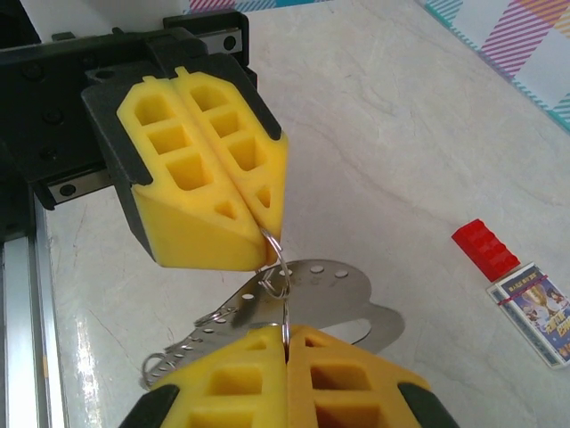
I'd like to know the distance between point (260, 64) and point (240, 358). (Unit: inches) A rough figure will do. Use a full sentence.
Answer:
The distance of point (260, 64) from point (240, 358) is about 21 inches.
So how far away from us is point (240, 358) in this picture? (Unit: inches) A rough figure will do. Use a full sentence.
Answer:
The distance from the camera to point (240, 358) is 3 inches.
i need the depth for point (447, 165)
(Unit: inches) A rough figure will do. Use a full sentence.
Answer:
Relative to the camera, point (447, 165) sits at a depth of 18 inches.
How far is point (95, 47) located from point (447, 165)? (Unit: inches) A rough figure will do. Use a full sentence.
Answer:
In the real scene, point (95, 47) and point (447, 165) are separated by 18 inches, point to point.
